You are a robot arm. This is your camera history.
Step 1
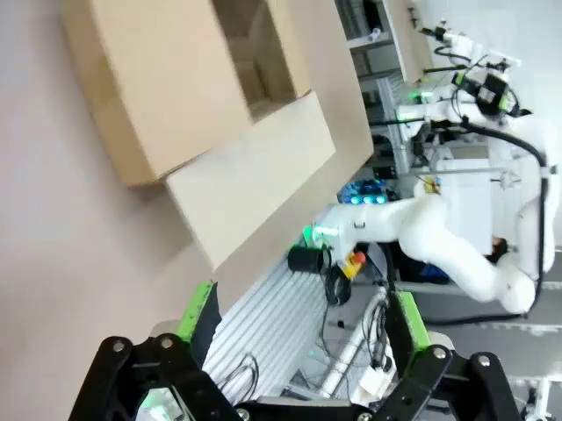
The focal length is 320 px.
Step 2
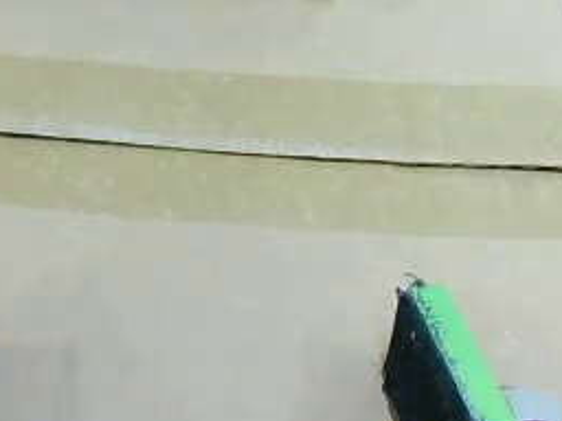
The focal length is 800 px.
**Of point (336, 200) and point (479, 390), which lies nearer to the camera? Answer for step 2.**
Point (479, 390).

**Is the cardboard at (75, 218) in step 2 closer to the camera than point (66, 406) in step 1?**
Yes.

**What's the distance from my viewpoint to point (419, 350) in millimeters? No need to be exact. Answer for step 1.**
Roughly 95 mm.

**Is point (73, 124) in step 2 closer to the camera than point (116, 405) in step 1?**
No.

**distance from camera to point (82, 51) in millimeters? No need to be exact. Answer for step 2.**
Roughly 199 mm.

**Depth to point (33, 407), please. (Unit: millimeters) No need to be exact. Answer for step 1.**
Roughly 236 mm.

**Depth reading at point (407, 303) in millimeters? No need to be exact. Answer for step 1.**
Roughly 123 mm.

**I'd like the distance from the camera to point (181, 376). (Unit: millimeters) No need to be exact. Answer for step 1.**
Roughly 82 mm.

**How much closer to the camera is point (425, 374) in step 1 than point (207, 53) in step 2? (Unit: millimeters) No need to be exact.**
126 mm.

